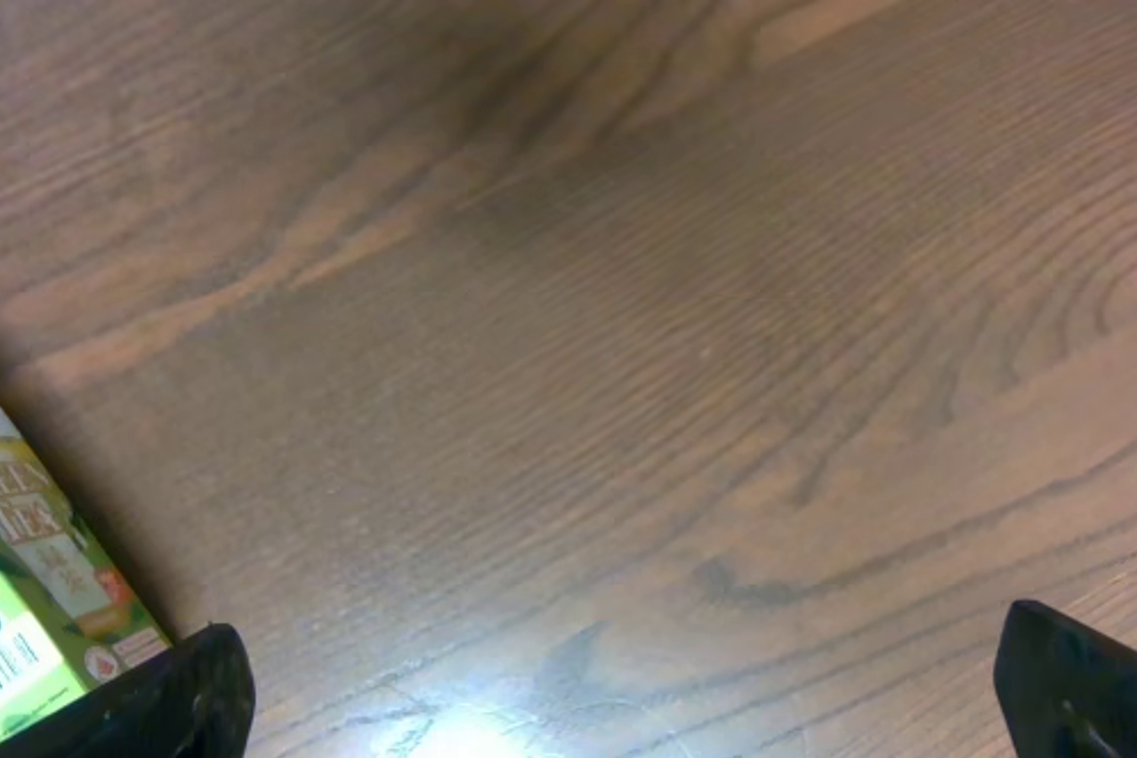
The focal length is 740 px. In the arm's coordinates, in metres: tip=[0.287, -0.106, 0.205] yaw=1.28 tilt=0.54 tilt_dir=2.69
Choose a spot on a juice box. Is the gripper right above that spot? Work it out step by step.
Juice box: at (17, 619)
Where the gripper would land: (558, 544)
Error right in the picture: about -0.175 m
Error up in the picture: about -0.020 m
Picture right, in the arm's axes = (cos(yaw), sin(yaw)) = (cos(1.28), sin(1.28)) = (0.287, 0.958)
Picture up, in the arm's axes = (-sin(yaw), cos(yaw)) = (-0.958, 0.287)
Move = error right * picture right + error up * picture up = -0.175 * (0.287, 0.958) + (-0.020) * (-0.958, 0.287) = (-0.031, -0.173) m
Target = tip + move = (0.287, -0.106) + (-0.031, -0.173) = (0.256, -0.279) m
Distance to move = sqrt((-0.031)^2 + (-0.173)^2) = 0.176 m
Lined up (within 0.02 m)? 0.176 >= 0.02, so no
